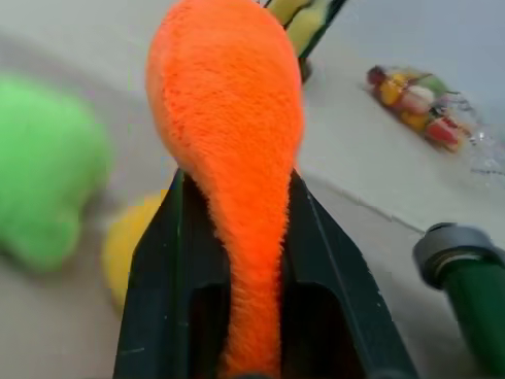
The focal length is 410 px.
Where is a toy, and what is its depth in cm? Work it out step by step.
Position in the image: (414, 94)
Opposite edges: (382, 66), (465, 139)
Size in the image = sqrt((465 - 382)^2 + (139 - 66)^2) = 111 px
Physical size ≈ 13.3 cm
Depth = focal length * physical size / size in the image = 410 * 13.3 / 111 = 49.1 cm
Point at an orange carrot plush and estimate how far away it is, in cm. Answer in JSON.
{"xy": [222, 73], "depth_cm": 7.4}
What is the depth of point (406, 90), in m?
0.485
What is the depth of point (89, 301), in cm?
15.8
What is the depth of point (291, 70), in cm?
8.2
